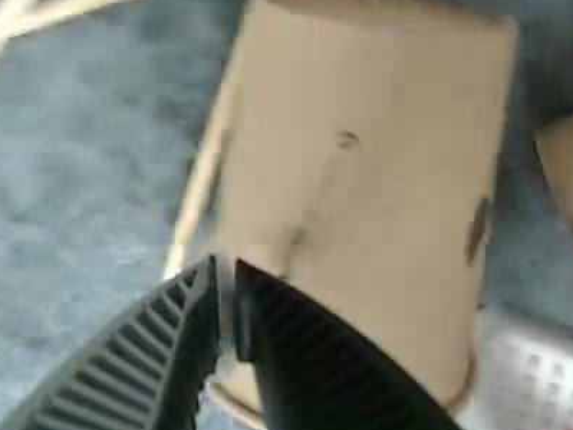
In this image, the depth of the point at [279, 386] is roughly 3.9 inches.
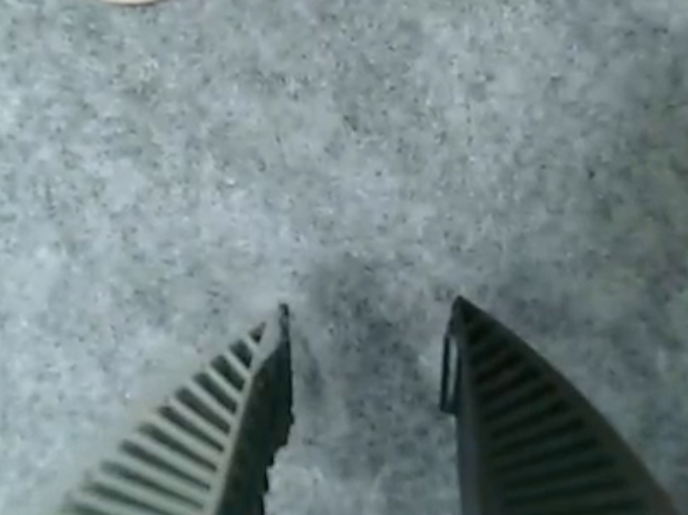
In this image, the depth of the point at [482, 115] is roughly 5.8 inches.
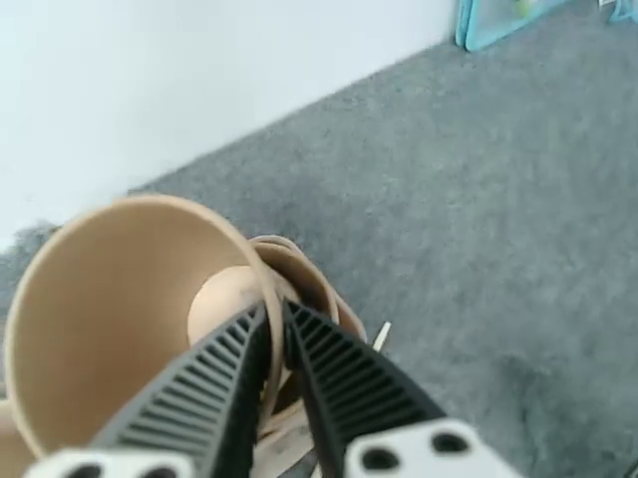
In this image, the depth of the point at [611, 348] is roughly 13.5 inches.
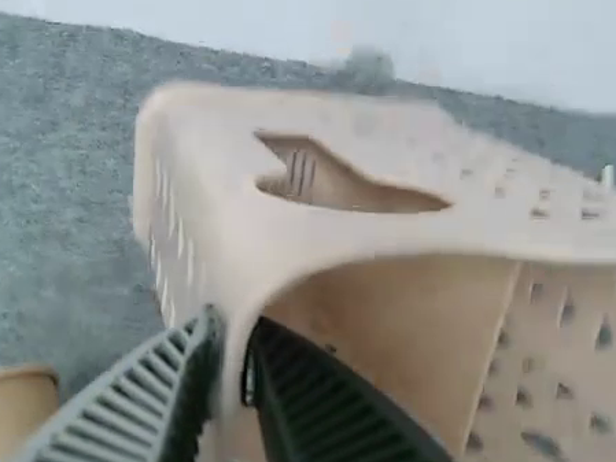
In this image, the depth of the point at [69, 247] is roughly 10.7 inches.
